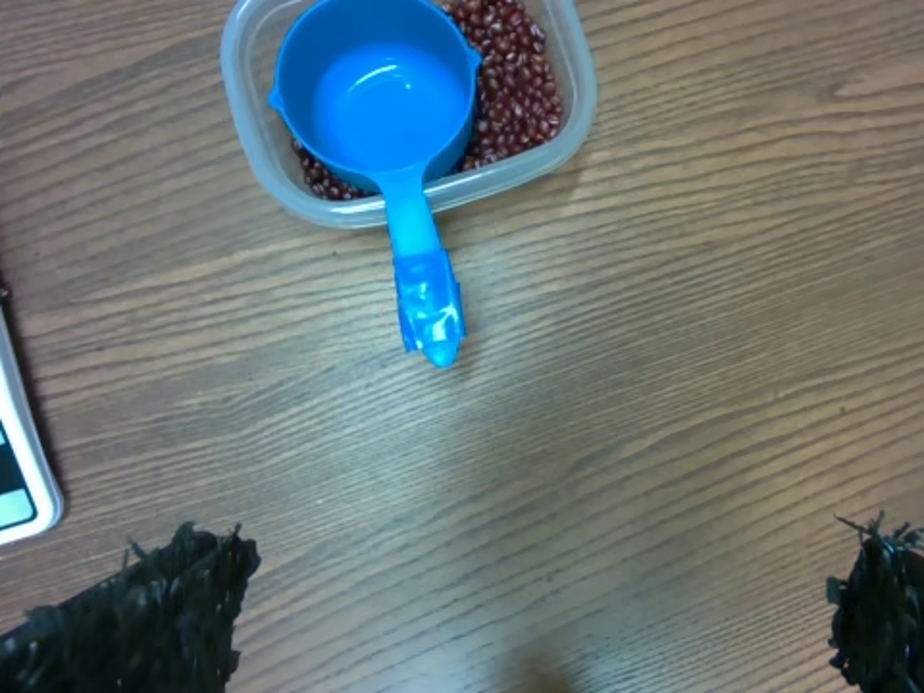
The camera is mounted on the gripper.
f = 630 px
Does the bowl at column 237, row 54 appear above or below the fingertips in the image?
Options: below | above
above
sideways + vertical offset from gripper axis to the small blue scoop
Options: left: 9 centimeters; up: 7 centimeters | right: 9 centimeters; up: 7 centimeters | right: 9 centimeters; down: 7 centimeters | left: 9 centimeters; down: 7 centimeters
left: 9 centimeters; up: 7 centimeters
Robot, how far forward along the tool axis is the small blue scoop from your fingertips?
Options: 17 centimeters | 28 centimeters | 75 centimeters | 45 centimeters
28 centimeters
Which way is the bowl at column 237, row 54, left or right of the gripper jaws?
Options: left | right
left
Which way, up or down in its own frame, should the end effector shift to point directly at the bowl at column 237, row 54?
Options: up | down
up
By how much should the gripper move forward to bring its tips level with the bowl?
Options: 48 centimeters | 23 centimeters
23 centimeters
